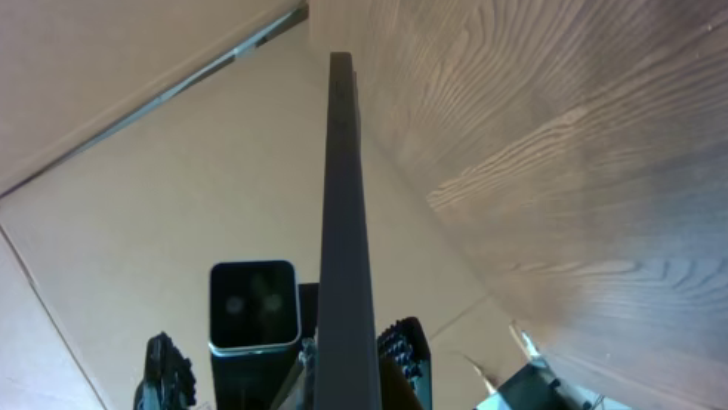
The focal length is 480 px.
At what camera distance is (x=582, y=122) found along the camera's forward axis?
410 millimetres

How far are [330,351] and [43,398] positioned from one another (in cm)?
100.9

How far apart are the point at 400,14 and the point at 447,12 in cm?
9.8

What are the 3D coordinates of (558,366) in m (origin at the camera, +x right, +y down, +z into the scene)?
(0.346, 0.287, 0.853)

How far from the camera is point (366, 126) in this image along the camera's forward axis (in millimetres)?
942

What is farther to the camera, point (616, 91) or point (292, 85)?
point (292, 85)

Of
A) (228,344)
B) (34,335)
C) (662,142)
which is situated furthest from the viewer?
(34,335)

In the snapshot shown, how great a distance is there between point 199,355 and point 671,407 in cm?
73.8

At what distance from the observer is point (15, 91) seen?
0.625 m

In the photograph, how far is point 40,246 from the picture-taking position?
2.901ft

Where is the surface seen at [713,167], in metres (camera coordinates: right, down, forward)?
(0.239, -0.025, 0.326)

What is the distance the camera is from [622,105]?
14.26 inches

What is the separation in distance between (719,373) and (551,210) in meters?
0.223

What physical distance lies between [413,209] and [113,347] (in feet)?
2.000

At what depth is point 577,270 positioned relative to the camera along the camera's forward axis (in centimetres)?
57.8

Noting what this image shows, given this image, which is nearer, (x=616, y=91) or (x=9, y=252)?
(x=616, y=91)

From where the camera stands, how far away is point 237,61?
96.6 cm

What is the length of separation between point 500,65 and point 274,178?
22.61 inches

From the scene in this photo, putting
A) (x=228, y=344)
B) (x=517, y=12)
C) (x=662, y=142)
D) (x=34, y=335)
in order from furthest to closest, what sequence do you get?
(x=34, y=335) → (x=517, y=12) → (x=662, y=142) → (x=228, y=344)

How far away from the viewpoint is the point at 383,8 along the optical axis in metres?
0.584

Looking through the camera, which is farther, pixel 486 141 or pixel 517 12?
pixel 486 141

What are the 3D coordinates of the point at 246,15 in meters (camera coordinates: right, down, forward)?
(-0.200, -0.323, 0.815)

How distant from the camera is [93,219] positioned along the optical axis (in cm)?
89.7
